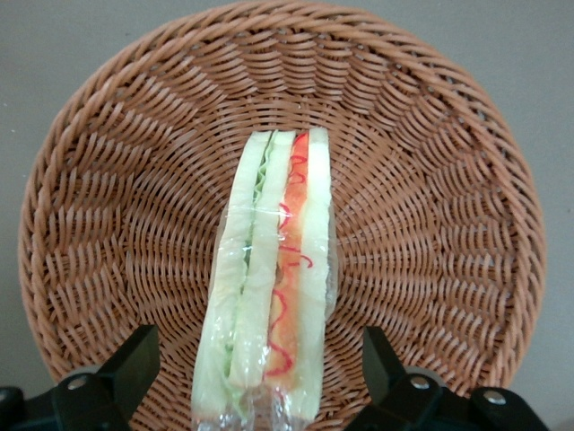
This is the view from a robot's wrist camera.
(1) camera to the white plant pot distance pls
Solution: The camera can't see the white plant pot from here.
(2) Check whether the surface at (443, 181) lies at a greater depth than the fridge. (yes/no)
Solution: The camera can't see the fridge from here.
